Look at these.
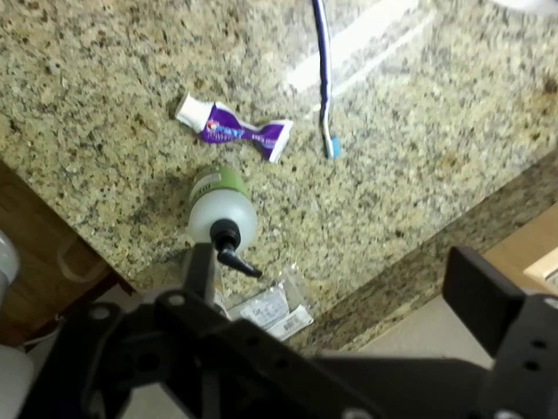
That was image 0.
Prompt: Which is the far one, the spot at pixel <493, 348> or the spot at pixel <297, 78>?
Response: spot at pixel <297, 78>

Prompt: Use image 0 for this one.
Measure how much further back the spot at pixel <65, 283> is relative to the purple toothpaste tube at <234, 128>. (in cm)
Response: 93.5

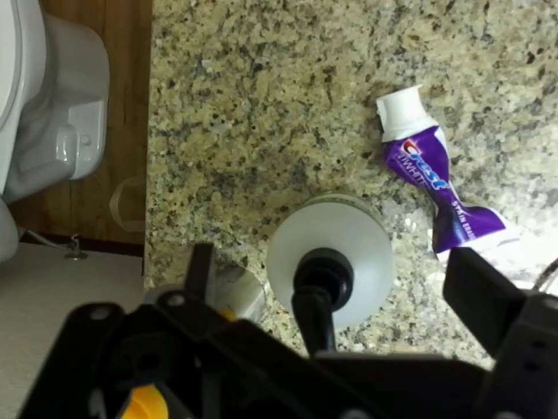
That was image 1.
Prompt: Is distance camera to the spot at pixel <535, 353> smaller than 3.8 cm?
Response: no

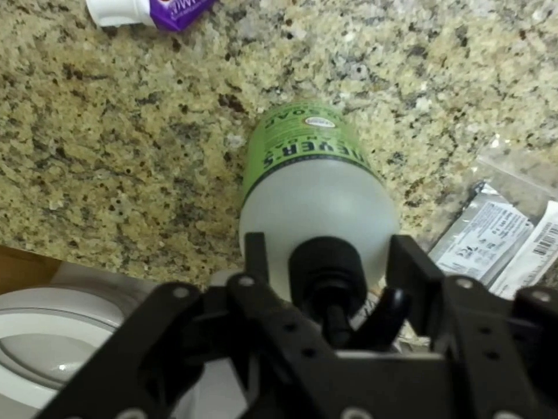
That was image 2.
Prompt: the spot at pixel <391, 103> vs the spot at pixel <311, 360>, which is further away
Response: spot at pixel <391, 103>

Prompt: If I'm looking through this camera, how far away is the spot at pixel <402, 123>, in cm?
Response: 27.2

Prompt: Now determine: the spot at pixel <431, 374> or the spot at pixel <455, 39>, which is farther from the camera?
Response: spot at pixel <455, 39>

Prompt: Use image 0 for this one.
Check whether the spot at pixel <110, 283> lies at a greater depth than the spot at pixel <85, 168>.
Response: yes

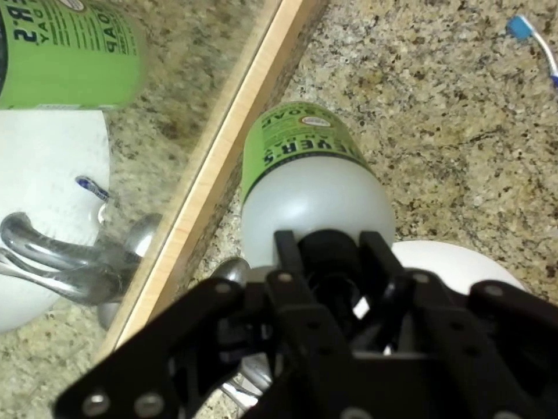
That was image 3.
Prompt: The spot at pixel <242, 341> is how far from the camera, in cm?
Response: 11.9

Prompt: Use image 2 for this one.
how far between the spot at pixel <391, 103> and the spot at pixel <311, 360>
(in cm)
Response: 21.3

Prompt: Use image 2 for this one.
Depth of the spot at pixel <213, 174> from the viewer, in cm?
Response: 28.7

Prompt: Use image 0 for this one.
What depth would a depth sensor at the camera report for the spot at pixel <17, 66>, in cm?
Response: 43.1

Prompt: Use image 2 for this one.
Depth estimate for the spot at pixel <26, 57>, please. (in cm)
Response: 24.7

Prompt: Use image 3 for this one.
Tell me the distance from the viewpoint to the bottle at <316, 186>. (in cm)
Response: 17.2

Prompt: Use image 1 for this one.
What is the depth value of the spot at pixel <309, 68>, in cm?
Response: 32.7

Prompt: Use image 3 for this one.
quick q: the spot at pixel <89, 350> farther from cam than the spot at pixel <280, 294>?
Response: yes

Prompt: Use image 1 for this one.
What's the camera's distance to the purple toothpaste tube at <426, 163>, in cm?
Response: 29.2

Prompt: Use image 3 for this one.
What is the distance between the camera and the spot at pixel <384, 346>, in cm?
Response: 13.3

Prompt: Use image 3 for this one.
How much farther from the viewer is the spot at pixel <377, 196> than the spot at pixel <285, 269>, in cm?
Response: 4.4

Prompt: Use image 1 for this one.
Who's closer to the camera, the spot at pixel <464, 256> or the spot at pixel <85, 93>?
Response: spot at pixel <464, 256>

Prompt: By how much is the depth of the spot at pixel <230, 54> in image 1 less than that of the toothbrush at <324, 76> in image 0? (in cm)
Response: 14.8

